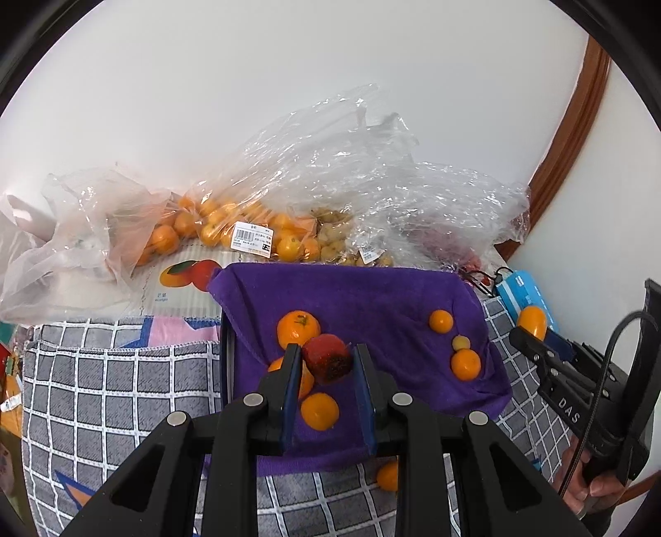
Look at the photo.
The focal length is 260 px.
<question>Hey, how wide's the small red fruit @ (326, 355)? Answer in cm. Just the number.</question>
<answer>2.1</answer>
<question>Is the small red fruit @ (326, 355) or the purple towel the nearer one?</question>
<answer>small red fruit</answer>
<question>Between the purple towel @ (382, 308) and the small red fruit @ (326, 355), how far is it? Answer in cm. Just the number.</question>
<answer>21.5</answer>
